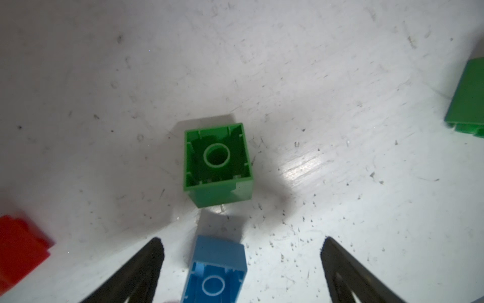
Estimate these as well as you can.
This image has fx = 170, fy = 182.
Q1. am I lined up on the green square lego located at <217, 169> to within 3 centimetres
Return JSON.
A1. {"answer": false}

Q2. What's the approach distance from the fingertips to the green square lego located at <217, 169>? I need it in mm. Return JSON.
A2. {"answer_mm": 10}

